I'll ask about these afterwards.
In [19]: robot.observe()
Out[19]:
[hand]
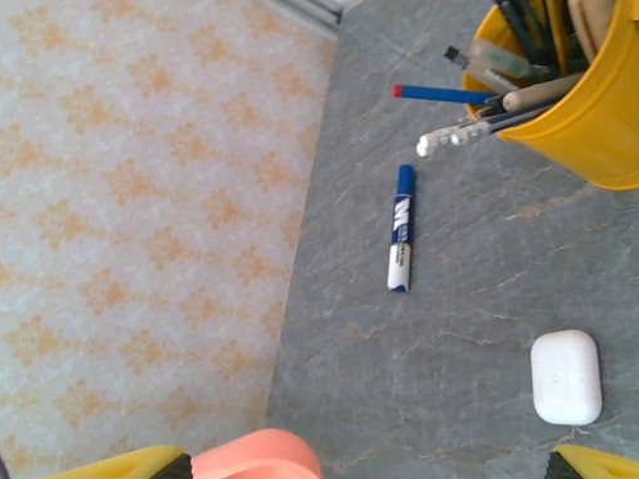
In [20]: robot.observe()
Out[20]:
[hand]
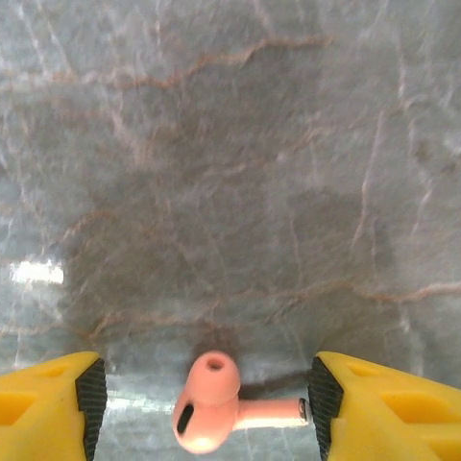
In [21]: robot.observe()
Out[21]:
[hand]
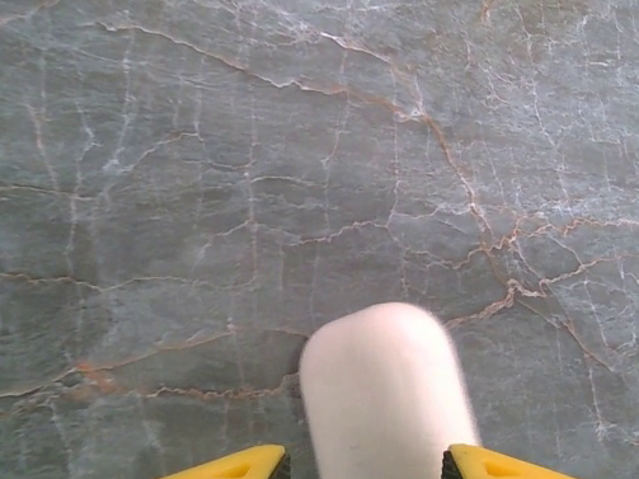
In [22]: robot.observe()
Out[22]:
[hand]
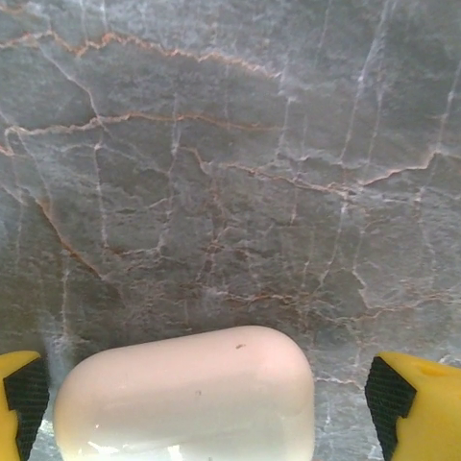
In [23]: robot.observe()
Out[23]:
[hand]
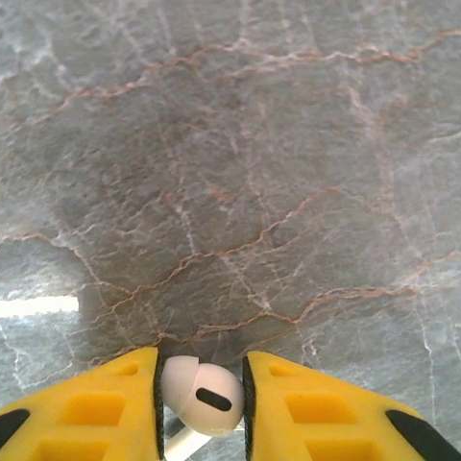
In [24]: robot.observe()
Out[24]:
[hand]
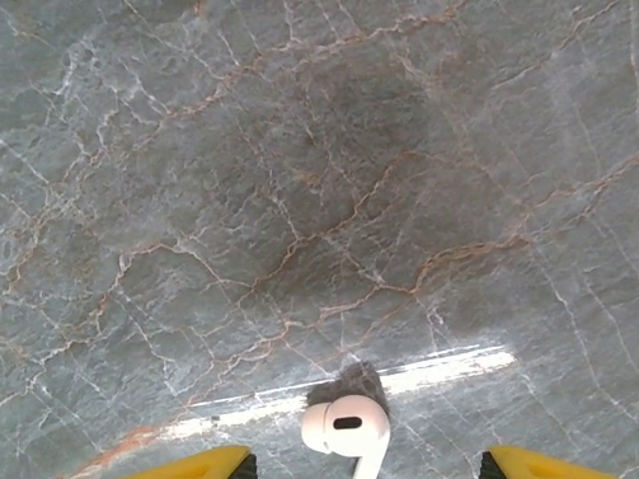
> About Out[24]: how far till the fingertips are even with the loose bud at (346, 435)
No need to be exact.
3 cm.
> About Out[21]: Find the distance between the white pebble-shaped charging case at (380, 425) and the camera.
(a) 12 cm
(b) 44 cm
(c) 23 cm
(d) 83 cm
(a) 12 cm
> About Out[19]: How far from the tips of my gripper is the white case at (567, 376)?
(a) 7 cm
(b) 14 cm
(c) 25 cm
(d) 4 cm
(c) 25 cm
